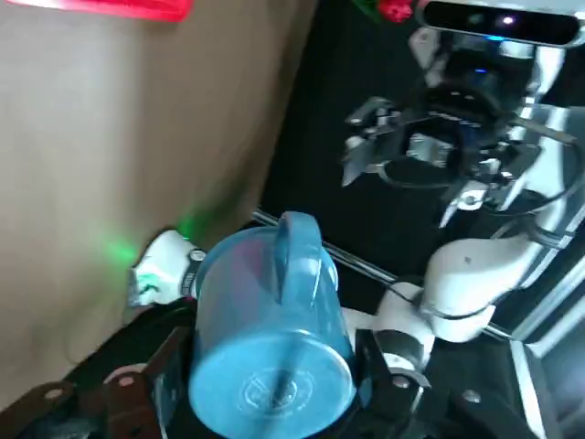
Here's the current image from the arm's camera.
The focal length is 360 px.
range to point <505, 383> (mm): 1223
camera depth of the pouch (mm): No pouch visible.
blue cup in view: Yes.
